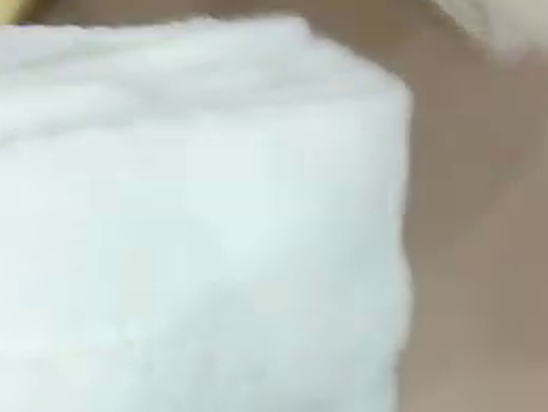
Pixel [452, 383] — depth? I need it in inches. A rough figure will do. About 14 inches
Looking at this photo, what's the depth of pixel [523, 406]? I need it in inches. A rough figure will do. About 14 inches
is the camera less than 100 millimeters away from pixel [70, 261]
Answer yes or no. Yes
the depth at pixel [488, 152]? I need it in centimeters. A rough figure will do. About 32 centimeters
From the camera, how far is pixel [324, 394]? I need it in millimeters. About 90 millimeters
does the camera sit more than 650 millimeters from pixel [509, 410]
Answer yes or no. No
